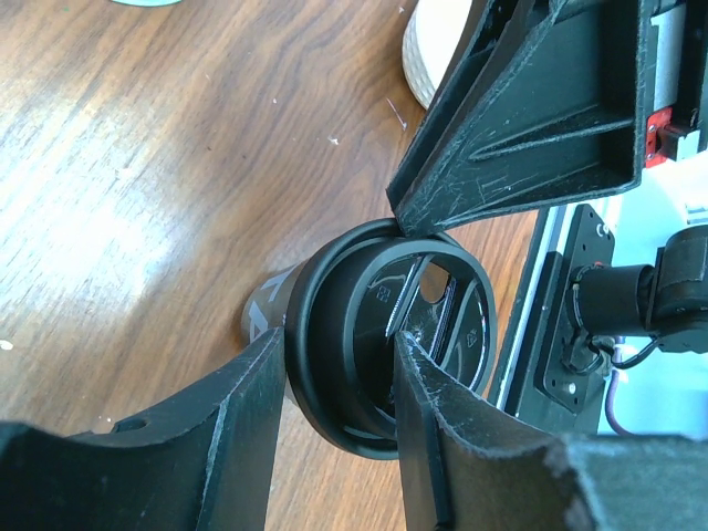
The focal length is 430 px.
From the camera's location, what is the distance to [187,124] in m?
0.207

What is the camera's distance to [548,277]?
372 millimetres

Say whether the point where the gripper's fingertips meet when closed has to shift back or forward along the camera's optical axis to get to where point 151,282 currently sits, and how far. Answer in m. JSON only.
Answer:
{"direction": "forward", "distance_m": 0.045}

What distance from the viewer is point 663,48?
114 millimetres

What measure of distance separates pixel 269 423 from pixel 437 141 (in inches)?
4.22

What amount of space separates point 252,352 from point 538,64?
11.4 cm

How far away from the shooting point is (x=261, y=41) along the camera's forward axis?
0.233 meters

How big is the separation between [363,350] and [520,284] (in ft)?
0.870

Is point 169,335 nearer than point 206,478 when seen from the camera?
No

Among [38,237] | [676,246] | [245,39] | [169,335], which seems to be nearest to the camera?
[38,237]

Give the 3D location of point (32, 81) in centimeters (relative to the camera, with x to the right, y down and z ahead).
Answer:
(-13.2, -7.6, 17.2)

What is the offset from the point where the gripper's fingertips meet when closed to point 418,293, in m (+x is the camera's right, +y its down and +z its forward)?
(0.028, -0.016, 0.001)

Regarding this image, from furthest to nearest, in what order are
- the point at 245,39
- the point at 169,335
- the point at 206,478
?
the point at 245,39, the point at 169,335, the point at 206,478

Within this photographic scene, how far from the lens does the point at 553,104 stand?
0.426 ft

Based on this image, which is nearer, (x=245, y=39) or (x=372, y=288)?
(x=372, y=288)

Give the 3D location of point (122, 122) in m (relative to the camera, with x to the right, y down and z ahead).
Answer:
(-0.106, -0.066, 0.190)

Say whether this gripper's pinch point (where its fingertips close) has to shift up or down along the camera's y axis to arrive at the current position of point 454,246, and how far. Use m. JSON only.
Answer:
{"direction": "up", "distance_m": 0.033}

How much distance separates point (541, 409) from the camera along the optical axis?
36.1 centimetres

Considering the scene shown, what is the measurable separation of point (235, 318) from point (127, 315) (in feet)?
0.159

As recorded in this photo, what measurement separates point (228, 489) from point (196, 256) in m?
0.148

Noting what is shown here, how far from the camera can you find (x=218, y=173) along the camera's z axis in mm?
215

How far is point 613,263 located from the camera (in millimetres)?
450

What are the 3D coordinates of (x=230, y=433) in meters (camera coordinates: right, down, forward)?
(-0.024, 0.030, 0.078)

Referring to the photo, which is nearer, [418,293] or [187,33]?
[418,293]

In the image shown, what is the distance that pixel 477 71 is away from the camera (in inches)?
5.58

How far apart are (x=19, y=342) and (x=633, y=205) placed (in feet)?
1.817

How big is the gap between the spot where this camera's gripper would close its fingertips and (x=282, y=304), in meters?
0.028
